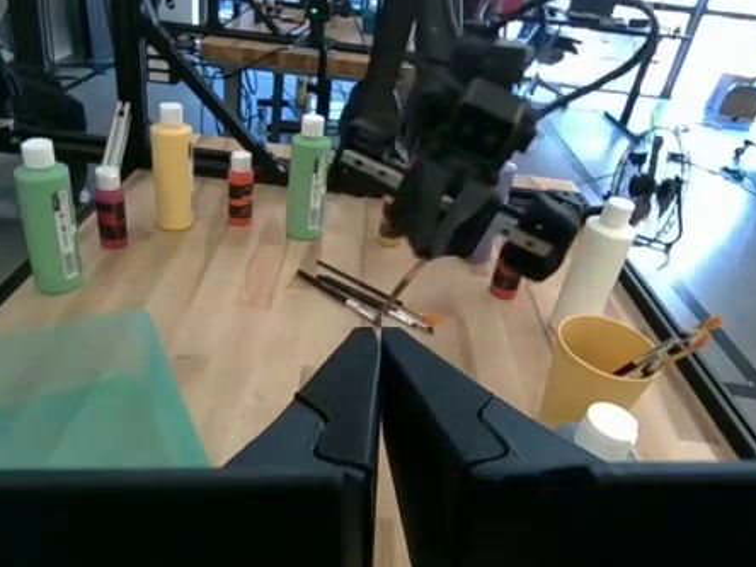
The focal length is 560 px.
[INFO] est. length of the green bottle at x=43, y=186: 6.4 in
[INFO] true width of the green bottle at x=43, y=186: 1.9 in
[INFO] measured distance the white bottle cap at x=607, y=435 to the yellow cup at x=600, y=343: 8.4 in
